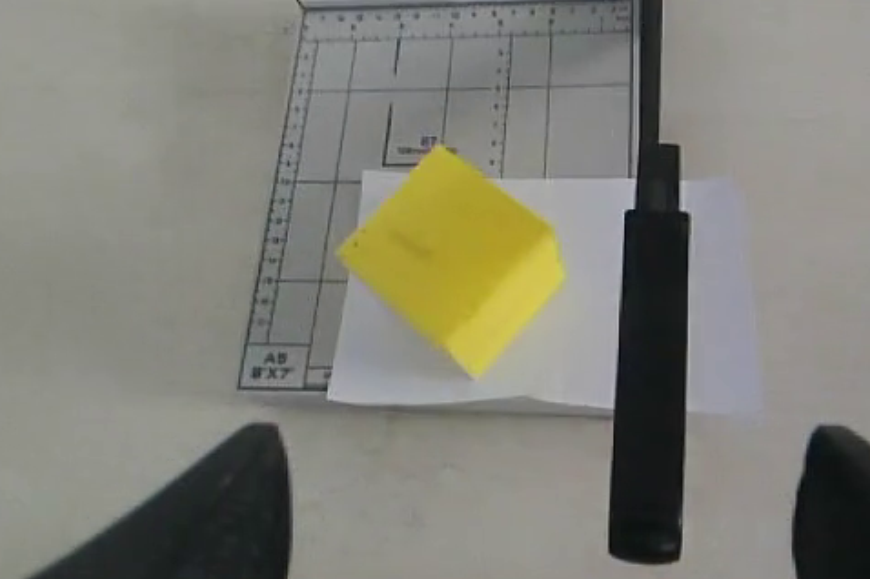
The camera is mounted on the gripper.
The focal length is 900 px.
Question: I need the width of the yellow cube seen at (452, 250). (Unit: cm) Number only.
Answer: 7.8

Question: Please give distance of the paper seen at (561, 363) from the yellow cube seen at (452, 250). (Unit: cm) Number only.
Answer: 7.5

